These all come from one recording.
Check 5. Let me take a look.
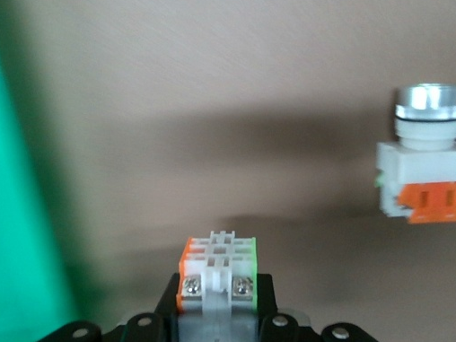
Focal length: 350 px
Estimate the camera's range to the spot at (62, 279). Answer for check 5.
~7 inches.

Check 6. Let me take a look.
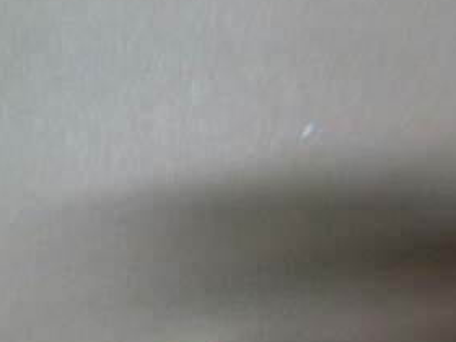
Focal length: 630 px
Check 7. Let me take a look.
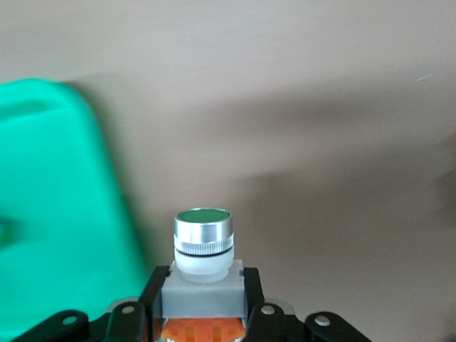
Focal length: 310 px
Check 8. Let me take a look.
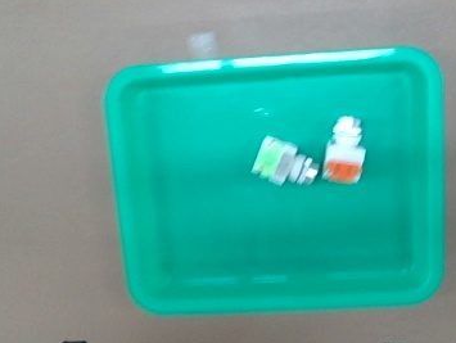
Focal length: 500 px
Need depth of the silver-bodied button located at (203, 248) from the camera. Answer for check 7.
~5 inches.

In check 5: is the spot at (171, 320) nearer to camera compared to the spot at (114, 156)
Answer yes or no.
Yes.

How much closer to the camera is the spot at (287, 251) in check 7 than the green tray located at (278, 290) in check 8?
11 inches.

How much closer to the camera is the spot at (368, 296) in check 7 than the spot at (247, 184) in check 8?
10 inches.

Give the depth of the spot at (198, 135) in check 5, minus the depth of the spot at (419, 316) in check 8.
-14 inches.

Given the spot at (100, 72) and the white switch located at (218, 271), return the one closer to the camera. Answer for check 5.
The white switch located at (218, 271).

